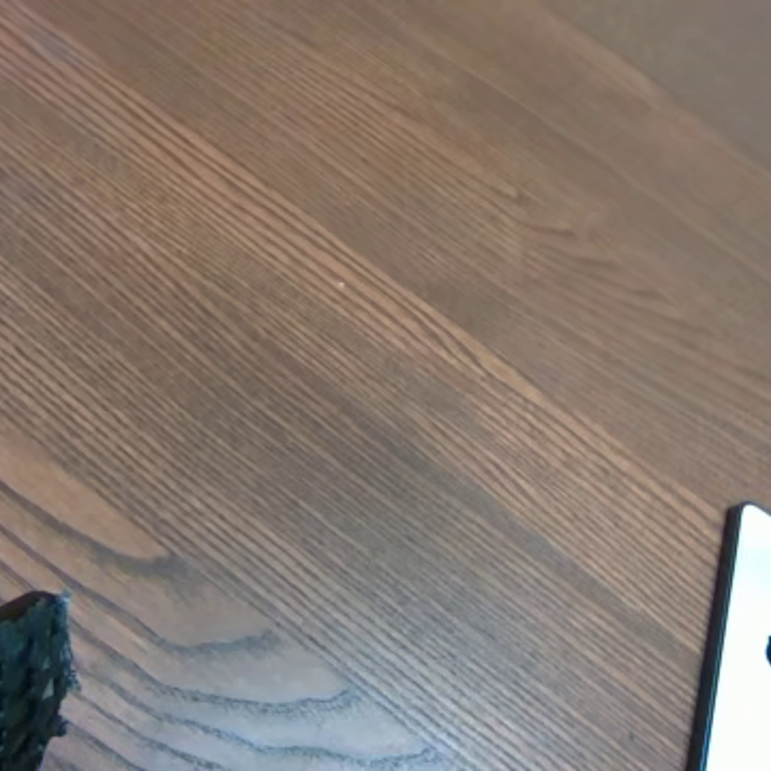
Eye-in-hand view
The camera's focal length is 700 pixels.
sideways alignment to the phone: right 3.6 centimeters
